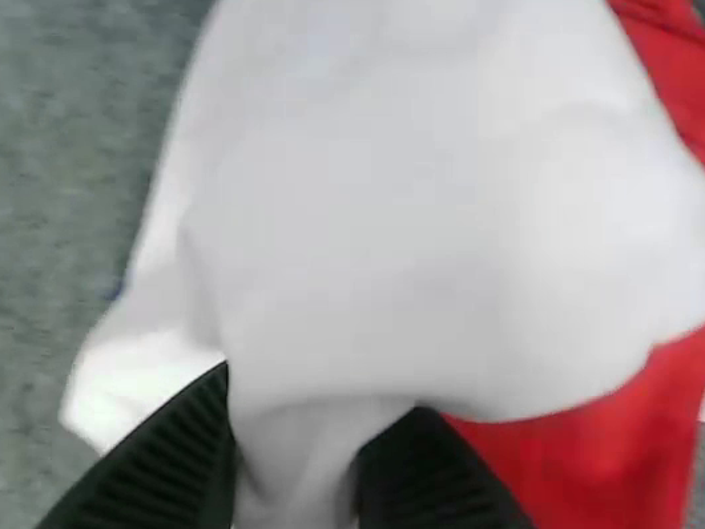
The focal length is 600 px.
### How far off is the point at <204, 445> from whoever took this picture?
9.7 cm

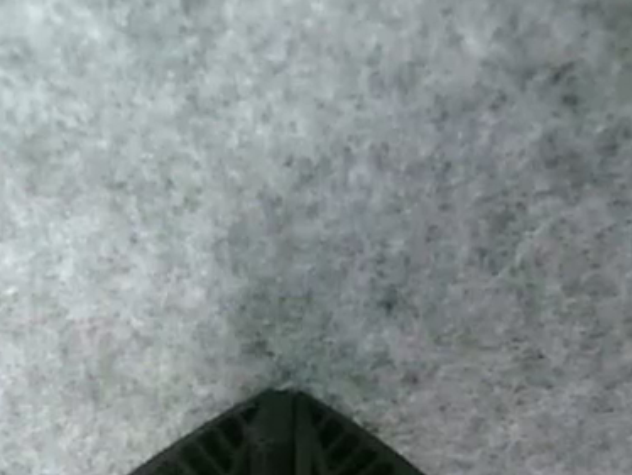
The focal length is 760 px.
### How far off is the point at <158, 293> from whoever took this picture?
11.1 cm

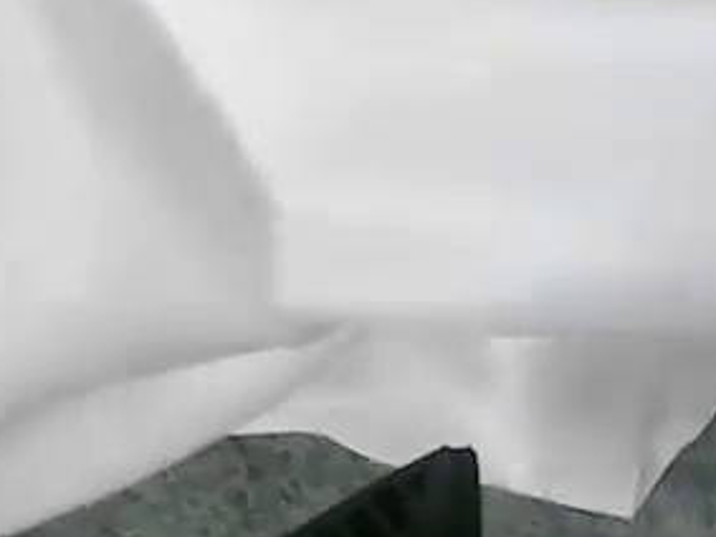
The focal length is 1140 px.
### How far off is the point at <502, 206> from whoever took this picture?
15.2 cm

